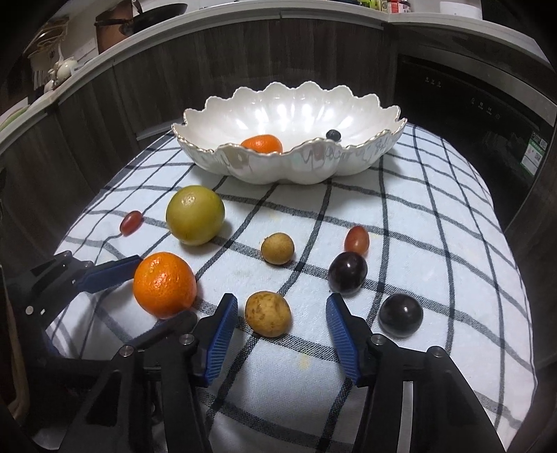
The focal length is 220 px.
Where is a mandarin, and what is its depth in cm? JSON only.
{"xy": [165, 286], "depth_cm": 11.2}
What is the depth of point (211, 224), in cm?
15.3
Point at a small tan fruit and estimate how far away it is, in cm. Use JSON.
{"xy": [267, 310], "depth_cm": 10.5}
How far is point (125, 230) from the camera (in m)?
0.182
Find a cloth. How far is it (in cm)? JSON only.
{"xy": [283, 393], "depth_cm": 9.7}
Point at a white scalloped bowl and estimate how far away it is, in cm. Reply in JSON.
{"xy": [298, 115], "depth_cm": 32.3}
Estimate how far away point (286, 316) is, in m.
0.107
